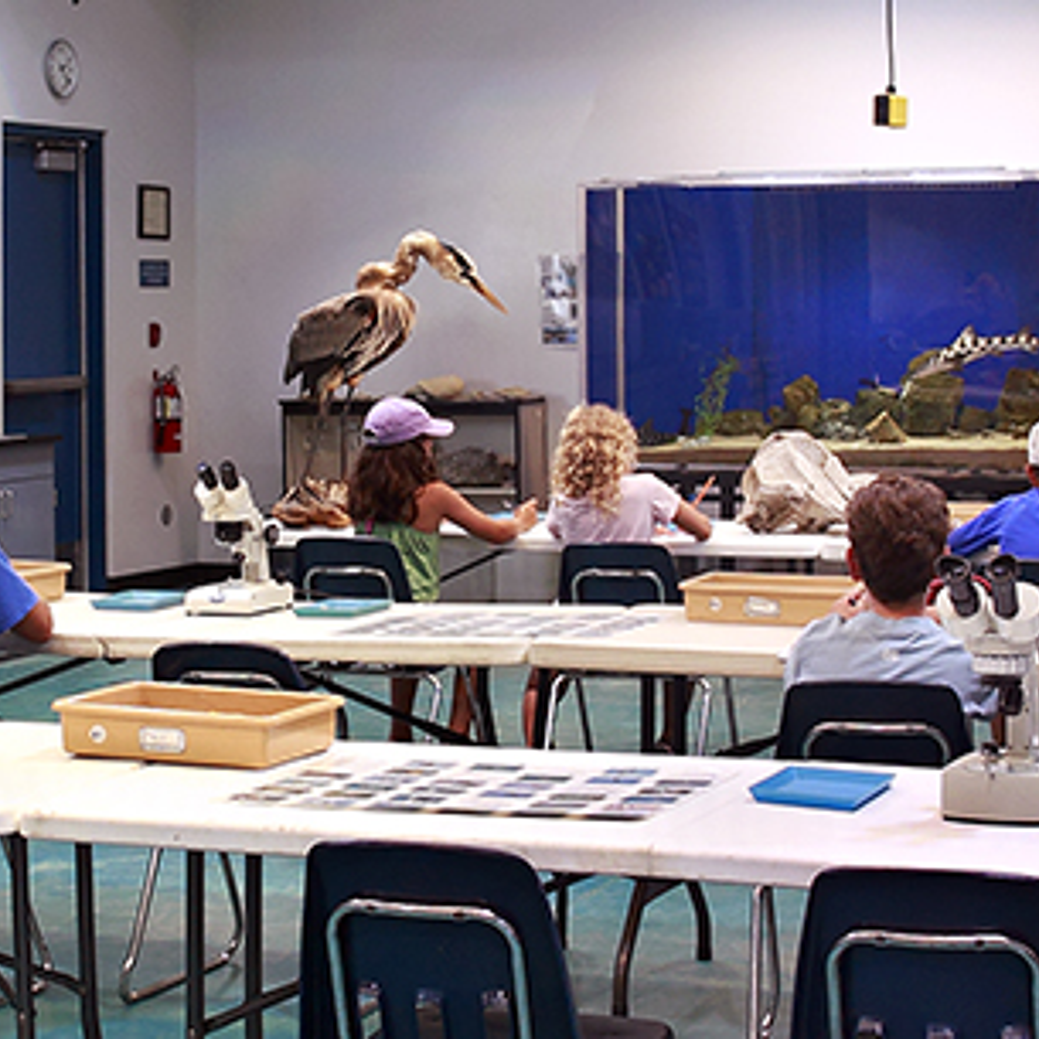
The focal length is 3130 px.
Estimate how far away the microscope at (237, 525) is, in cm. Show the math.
Opposite edges: (237, 464), (237, 615)
Physical size ≈ 32.3 cm
Size in pixels = 615 - 464 = 151 px
Depth = focal length × physical size / size in pixels = 3130 × 32.3 / 151 = 669.5 cm
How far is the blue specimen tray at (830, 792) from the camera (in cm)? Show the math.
Opposite edges: (754, 784), (886, 793)
Physical size ≈ 17.0 cm
Size in pixels = √((886 - 754)² + (793 - 784)²) = 132 px
Depth = focal length × physical size / size in pixels = 3130 × 17.0 / 132 = 403.1 cm
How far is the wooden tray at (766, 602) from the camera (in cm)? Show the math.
Opposite edges: (679, 585), (851, 589)
Physical size ≈ 34.8 cm
Size in pixels = √((851 - 679)² + (589 - 585)²) = 172 px
Depth = focal length × physical size / size in pixels = 3130 × 34.8 / 172 = 633.3 cm
